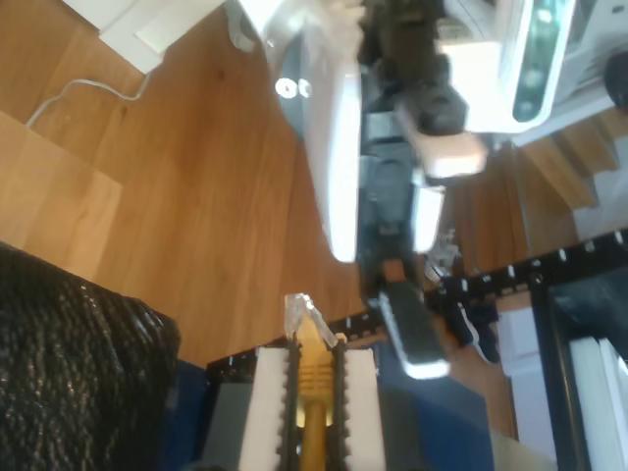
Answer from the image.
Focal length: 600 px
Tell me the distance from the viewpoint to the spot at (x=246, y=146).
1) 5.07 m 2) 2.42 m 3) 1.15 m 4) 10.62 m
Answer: 2
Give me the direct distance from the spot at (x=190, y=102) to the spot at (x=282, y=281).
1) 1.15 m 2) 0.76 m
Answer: 2
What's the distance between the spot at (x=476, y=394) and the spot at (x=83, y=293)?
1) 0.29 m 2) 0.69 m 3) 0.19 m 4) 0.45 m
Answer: 4
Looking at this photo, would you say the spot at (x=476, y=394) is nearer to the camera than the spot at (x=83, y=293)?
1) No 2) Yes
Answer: 1
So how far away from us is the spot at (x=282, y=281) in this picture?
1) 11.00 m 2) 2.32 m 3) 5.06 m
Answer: 2
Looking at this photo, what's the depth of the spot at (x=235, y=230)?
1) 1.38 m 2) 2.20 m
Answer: 2
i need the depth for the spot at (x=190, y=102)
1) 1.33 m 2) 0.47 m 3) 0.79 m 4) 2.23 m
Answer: 4
